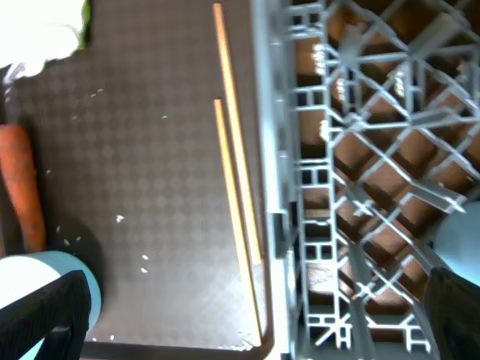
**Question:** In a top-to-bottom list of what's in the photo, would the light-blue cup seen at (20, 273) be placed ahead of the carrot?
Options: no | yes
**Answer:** no

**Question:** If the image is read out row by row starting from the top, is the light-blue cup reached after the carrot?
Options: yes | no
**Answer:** yes

